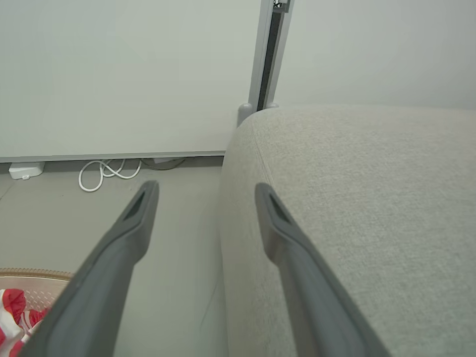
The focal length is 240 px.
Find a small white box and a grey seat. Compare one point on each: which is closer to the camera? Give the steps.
Small white box: pixel (25, 170), depth ≈ 76.2 cm
Grey seat: pixel (388, 198), depth ≈ 21.9 cm
Depths: 21.9 < 76.2
Answer: grey seat
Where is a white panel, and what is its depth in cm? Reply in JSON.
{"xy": [66, 74], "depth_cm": 59.3}
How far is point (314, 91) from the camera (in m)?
0.67
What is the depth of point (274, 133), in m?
0.35
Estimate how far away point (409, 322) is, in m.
0.14
